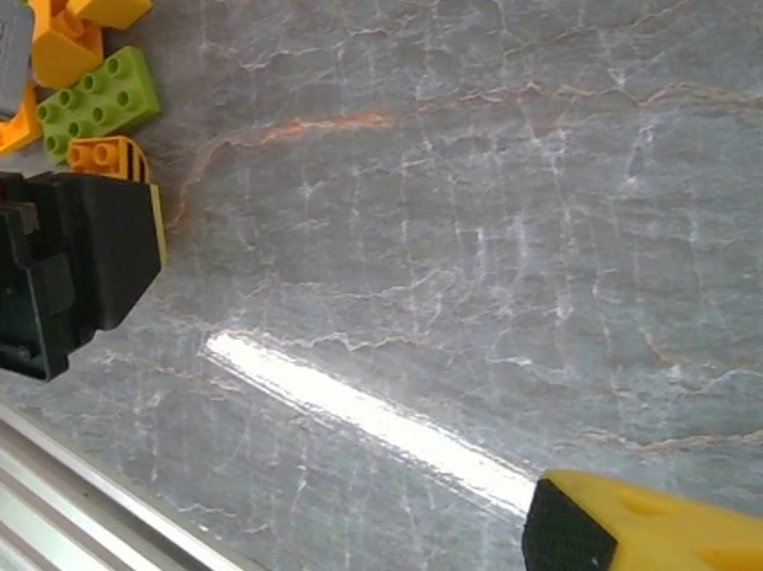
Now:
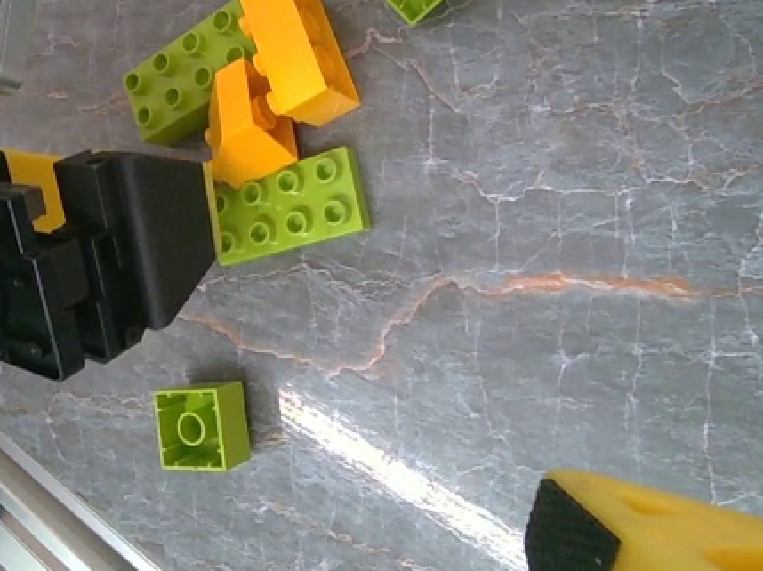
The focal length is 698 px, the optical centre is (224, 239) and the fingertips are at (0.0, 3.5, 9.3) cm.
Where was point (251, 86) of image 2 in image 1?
out of view
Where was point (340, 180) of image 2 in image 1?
[128, 72]
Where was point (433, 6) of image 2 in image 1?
out of view
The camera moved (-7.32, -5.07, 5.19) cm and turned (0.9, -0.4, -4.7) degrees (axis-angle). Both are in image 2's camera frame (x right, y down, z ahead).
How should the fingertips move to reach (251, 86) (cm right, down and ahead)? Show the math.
Same point in image 1: out of view, so can't triangulate
Estimated depth ≈ 25.1 cm
Right of the camera = (x - centre x) · depth / focal length = (251 - 224) · 25.1 / 698 = 1.0 cm
Down from the camera = (y - centre y) · depth / focal length = (86 - 239) · 25.1 / 698 = -5.5 cm
Offset = (right, down, depth) - fingertips = (1.0, -5.5, 25.1) - (0.0, 3.5, 9.3) = (1.0, -9.0, 15.8) cm
Between the fingers? no
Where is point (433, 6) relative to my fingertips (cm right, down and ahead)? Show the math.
Same point in image 1: out of view, so can't triangulate
Estimated depth ≈ 23.6 cm
Right of the camera = (x - centre x) · depth / focal length = (433 - 224) · 23.6 / 698 = 7.1 cm
Down from the camera = (y - centre y) · depth / focal length = (6 - 239) · 23.6 / 698 = -7.9 cm
Offset = (right, down, depth) - fingertips = (7.1, -7.9, 23.6) - (0.0, 3.5, 9.3) = (7.1, -11.4, 14.3) cm
Between the fingers? no
